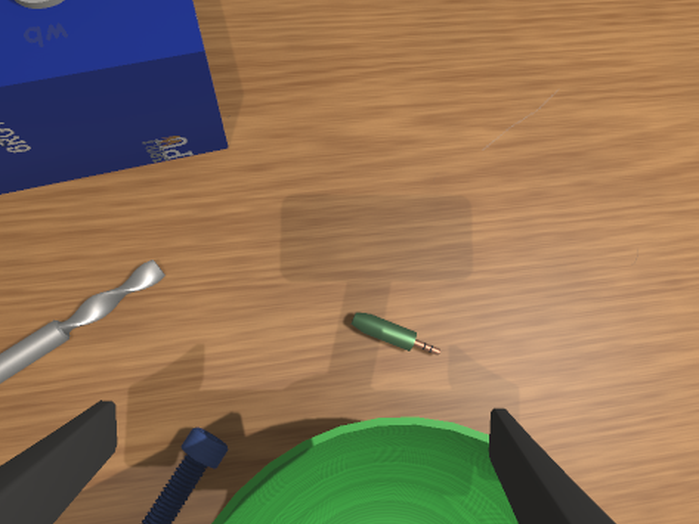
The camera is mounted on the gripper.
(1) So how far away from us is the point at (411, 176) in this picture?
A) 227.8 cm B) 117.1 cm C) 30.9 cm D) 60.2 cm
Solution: C) 30.9 cm
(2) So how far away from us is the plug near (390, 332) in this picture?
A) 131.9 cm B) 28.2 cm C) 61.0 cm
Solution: B) 28.2 cm
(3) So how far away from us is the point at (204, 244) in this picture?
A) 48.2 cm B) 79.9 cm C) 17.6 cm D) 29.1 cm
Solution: D) 29.1 cm
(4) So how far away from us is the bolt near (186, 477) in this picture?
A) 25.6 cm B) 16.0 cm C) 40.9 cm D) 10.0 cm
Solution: A) 25.6 cm
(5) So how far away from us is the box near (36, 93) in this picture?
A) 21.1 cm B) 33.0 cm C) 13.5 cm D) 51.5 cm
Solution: A) 21.1 cm
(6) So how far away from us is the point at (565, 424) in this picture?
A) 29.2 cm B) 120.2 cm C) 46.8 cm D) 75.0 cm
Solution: A) 29.2 cm
